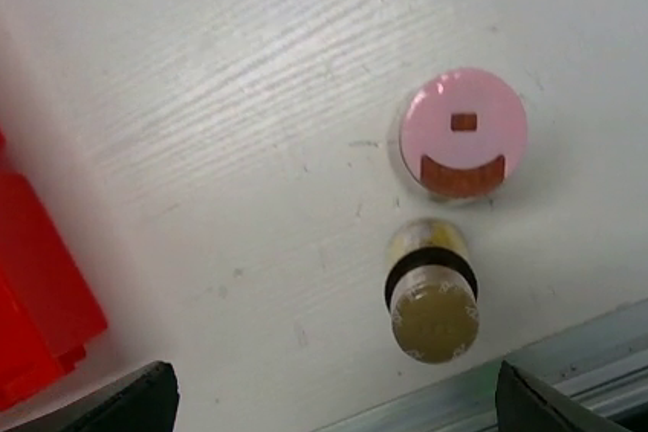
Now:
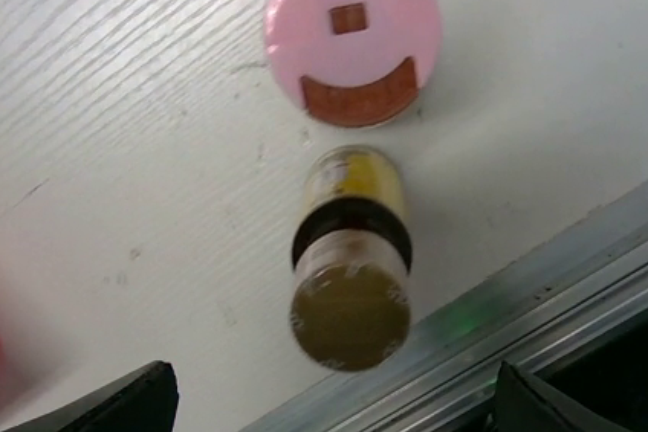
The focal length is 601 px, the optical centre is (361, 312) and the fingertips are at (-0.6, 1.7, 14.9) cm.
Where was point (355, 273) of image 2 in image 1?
[446, 290]
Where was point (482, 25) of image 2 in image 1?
[551, 143]
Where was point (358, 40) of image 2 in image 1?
[467, 137]
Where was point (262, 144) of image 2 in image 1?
[361, 204]
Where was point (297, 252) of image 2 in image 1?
[393, 279]
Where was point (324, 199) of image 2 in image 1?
[416, 246]
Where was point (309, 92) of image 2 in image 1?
[425, 166]
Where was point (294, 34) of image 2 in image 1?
[423, 125]
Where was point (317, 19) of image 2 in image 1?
[442, 118]
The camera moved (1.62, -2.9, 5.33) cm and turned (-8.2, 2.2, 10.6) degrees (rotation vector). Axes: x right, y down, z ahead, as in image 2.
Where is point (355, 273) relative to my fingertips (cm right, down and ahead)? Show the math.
In image 1: (446, 290)
Lens distortion: small
Without the rotation = (446, 290) rotated by (8.2, -2.2, -10.6) degrees = (410, 190)
Shift in y = 190 - 273 = -83 px
Pixels from centre = 190 - 312 = -122 px
Depth = (focal length × move down - pixels from centre × move ahead) / shift = (601 × (-2.9) - (-122) × 5.33) / (-83) = (-1742.9 - (-650.26)) / (-83) = -1092.64 / (-83) = 13.2 cm
Right of the camera = (x - centre x) × depth / focal length = (355 - 361) × 13.2 / 601 = -0.1 cm
Down from the camera = (y - centre y) × depth / focal length = (273 - 312) × 13.2 / 601 = -0.9 cm
From the fingertips = (right, down, depth) - fingertips = (-0.1, -0.9, 13.2) - (-0.6, 1.7, 14.9) = (0.5, -2.6, -1.7) cm
Between the fingers? no
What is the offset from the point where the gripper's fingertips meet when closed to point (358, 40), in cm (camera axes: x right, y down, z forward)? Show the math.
In image 1: (467, 137)
Lens distortion: small
Without the rotation = (467, 137) rotated by (8.2, -2.2, -10.6) degrees = (405, 25)
Shift in x = 405 - 358 = 47 px
Pixels from centre = 405 - 361 = 44 px
Depth = (focal length × move right - pixels from centre × move ahead) / shift = (601 × 1.62 - 44 × 5.33) / 47 = (973.62 - 234.52) / 47 = 739.1 / 47 = 15.7 cm
Right of the camera = (x - centre x) × depth / focal length = (358 - 361) × 15.7 / 601 = -0.1 cm
Down from the camera = (y - centre y) × depth / focal length = (40 - 312) × 15.7 / 601 = -7.1 cm
From the fingertips = (right, down, depth) - fingertips = (-0.1, -7.1, 15.7) - (-0.6, 1.7, 14.9) = (0.5, -8.8, 0.8) cm
Between the fingers? no
